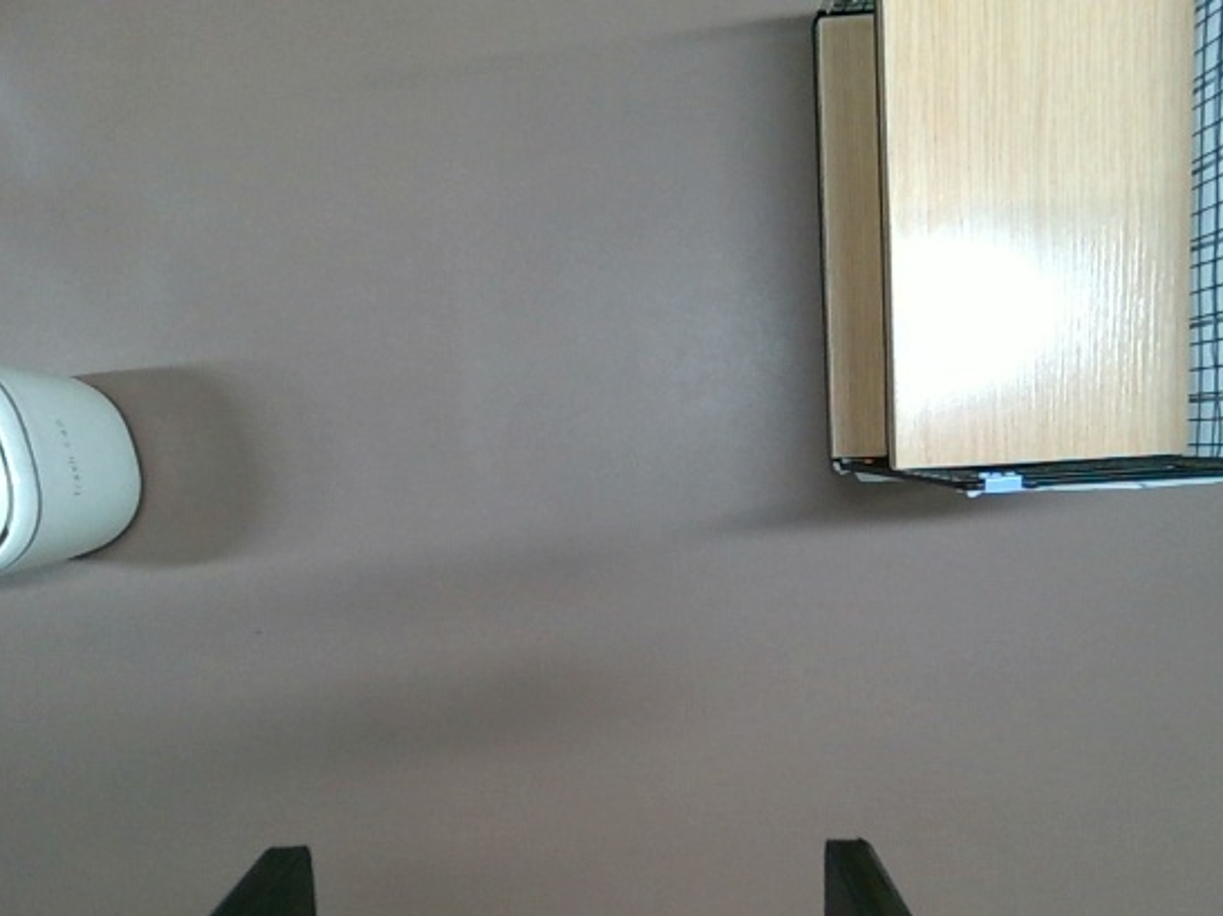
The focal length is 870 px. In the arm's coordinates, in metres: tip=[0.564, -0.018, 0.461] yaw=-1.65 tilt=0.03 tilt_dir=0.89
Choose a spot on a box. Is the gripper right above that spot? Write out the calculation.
Box: pixel (1027, 236)
Going straight down, the gripper lands at: (637, 539)
Gap right in the image ~ 0.209 m
Gap up in the image ~ 0.173 m
Image right, in the arm's axes = (cos(yaw), sin(yaw)) = (cos(-1.65), sin(-1.65)) = (-0.079, -0.997)
Image up, in the arm's axes = (-sin(yaw), cos(yaw)) = (0.997, -0.079)
Move = gap right * image right + gap up * image up = 0.209 * (-0.079, -0.997) + 0.173 * (0.997, -0.079) = (0.156, -0.222) m
Target = tip + move = (0.564, -0.018) + (0.156, -0.222) = (0.720, -0.240) m
Distance to move = sqrt(0.156**2 + (-0.222)**2) = 0.271 m
Lined up (within 0.02 m)? 0.271 >= 0.02, so no
